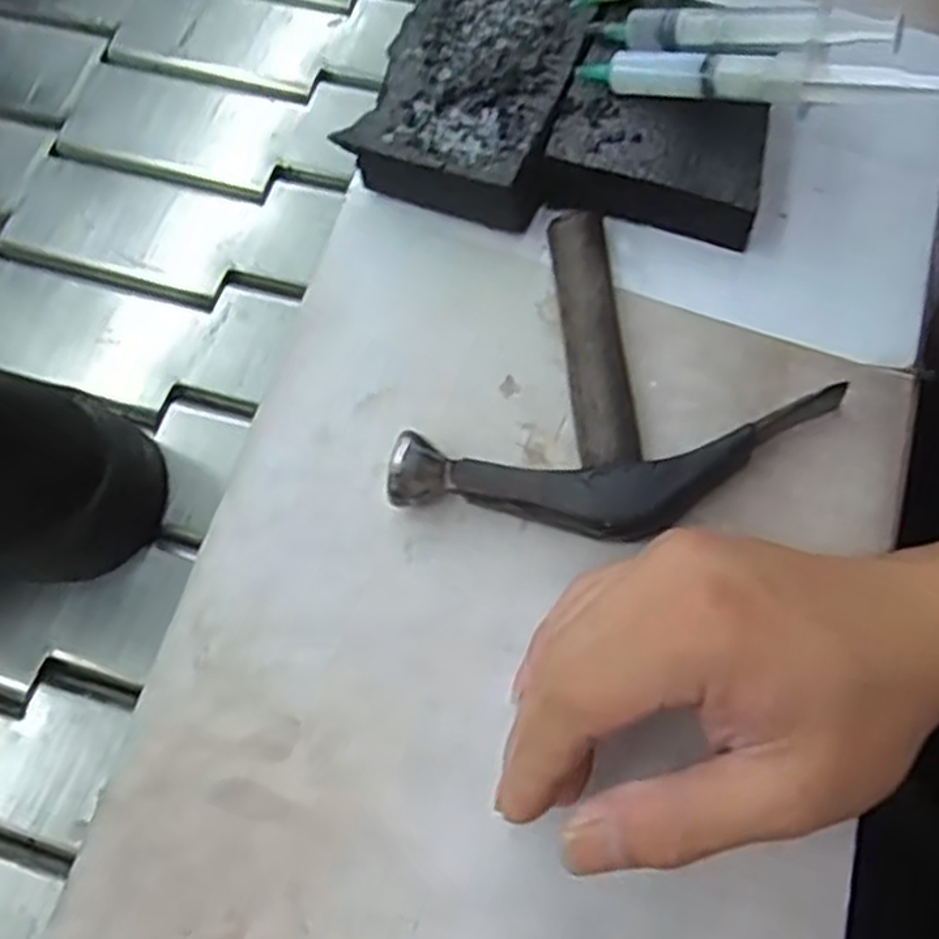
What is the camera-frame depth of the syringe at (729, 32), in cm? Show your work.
Opposite edges: (593, 28), (902, 28)
Real size across the view ≈ 12.1 cm
Size in the image = 902 − 593 = 309 px
Focal length ≈ 920 px
Distance = focal length × real size ÷ size in the image = 920 × 12.1 ÷ 309 = 36.0 cm
